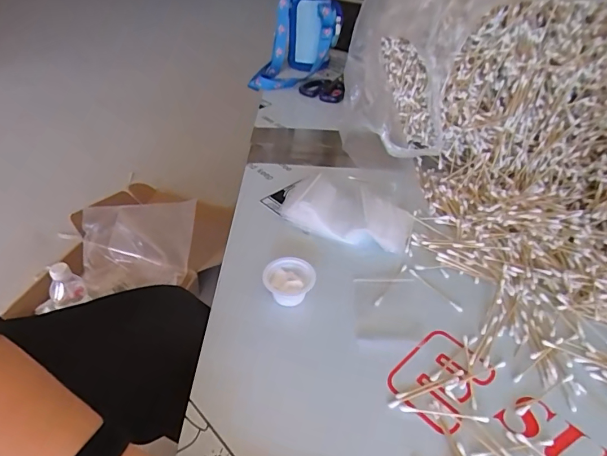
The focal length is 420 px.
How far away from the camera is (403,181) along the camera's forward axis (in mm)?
634

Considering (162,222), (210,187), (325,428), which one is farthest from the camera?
(210,187)

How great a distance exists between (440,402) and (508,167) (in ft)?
1.22

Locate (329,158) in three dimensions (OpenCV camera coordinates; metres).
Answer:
(0.041, -0.112, 0.678)

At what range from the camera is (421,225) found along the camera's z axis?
54.0 centimetres

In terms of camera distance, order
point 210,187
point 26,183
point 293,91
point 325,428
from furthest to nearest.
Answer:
point 26,183, point 210,187, point 293,91, point 325,428

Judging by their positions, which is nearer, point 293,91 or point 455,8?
point 455,8

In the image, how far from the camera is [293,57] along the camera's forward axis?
950 millimetres

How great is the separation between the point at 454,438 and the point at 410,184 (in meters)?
0.37

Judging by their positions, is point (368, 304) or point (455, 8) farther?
point (455, 8)

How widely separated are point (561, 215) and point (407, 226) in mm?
186

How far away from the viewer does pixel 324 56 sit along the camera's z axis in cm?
92.3

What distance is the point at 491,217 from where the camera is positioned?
0.52m

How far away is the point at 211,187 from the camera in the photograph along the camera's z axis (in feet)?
3.97

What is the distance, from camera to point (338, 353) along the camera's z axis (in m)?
0.41

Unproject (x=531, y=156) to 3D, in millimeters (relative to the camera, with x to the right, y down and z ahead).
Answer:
(321, -101, 593)

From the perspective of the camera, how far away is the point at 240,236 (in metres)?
0.54

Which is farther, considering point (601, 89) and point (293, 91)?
point (293, 91)

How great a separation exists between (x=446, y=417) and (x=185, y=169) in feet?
3.55

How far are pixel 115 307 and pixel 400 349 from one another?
10.98 inches

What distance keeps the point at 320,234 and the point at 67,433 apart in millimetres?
334

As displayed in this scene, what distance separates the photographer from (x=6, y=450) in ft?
0.77

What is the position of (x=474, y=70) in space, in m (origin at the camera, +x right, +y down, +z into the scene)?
(0.240, -0.220, 0.588)
